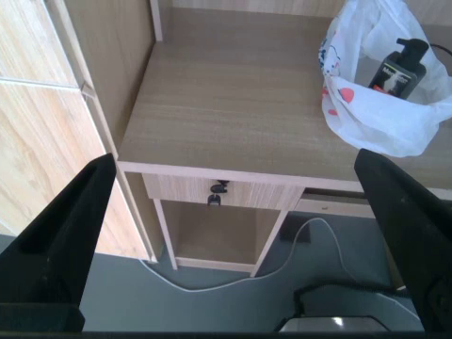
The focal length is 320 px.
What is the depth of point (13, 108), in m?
0.477
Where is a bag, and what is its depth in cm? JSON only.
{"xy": [388, 125], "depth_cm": 45.7}
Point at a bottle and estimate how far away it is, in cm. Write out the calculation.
Location: (400, 72)
Endpoints: (386, 57), (419, 79)
Span in the image = √((419 - 386)² + (79 - 57)²) = 40 px
Physical span ≈ 5.9 cm
Depth = focal length · physical span / span in the image = 320 · 5.9 / 40 = 47.2 cm
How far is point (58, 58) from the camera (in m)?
0.384
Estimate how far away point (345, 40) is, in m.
0.530
